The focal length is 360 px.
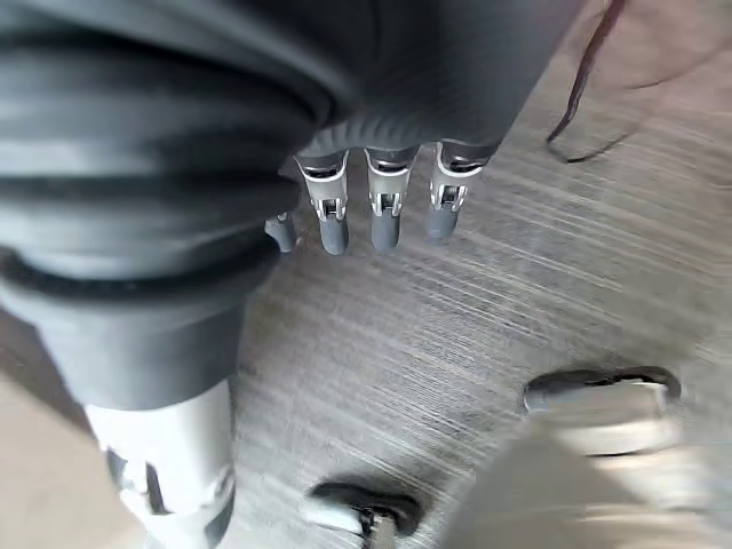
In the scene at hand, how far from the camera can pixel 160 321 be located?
0.172 feet

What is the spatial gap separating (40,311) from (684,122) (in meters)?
0.805

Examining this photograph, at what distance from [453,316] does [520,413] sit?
0.185 metres

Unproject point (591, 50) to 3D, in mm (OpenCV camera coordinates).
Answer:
(393, -391, 580)

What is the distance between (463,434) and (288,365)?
32.1 cm

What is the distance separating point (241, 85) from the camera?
0.161 ft

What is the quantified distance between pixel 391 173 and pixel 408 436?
547mm

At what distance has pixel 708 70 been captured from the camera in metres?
0.551

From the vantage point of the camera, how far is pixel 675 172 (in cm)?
55.6

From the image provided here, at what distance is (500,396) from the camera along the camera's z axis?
587 millimetres

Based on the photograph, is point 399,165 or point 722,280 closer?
point 399,165

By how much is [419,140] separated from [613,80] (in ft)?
2.244

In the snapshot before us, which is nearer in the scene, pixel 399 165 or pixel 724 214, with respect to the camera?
pixel 399 165

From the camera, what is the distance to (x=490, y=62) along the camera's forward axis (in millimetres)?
78

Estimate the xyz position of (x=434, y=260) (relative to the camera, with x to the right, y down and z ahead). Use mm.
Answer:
(146, -56, 615)

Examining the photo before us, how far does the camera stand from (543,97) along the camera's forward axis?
23.31 inches

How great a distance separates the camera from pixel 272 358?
0.665 m

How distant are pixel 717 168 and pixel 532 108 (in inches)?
11.46

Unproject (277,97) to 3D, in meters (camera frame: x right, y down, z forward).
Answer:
(-0.011, -0.030, 0.055)

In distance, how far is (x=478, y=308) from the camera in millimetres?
599
